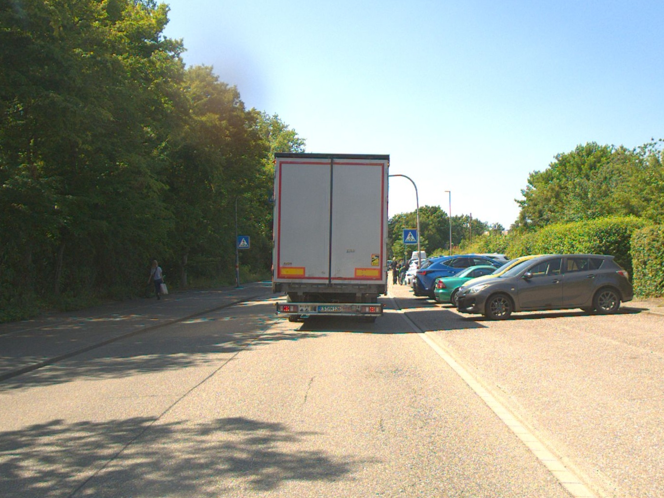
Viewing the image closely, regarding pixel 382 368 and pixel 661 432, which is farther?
pixel 382 368

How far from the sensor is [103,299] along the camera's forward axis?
31.3 meters

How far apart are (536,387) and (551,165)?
59.8m

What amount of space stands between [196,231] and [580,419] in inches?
1501

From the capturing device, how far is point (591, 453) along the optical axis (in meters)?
6.20

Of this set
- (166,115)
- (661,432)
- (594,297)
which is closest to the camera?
(661,432)

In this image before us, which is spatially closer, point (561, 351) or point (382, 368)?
point (382, 368)

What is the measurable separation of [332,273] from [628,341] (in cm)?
631

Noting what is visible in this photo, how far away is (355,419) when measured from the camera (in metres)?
7.74

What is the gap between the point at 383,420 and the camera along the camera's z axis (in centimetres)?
770

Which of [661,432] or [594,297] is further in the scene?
[594,297]

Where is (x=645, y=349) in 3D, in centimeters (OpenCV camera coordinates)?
(494, 151, 1203)

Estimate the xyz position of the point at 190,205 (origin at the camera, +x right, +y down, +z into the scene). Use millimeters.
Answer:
(-8508, -2493, 47409)

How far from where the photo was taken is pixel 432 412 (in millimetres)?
8040

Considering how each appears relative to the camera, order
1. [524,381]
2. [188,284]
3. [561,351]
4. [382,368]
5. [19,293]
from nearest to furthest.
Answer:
[524,381]
[382,368]
[561,351]
[19,293]
[188,284]

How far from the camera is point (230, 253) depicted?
57008 millimetres

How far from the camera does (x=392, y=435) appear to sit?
6.98 metres

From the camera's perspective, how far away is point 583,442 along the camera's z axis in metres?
6.35

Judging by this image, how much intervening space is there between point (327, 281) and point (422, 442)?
10150 mm

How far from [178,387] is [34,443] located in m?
3.12

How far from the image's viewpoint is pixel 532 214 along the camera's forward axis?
51.4 m

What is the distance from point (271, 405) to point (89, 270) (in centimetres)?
2319

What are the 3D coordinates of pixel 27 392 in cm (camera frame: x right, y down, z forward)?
(-409, 184, 1065)
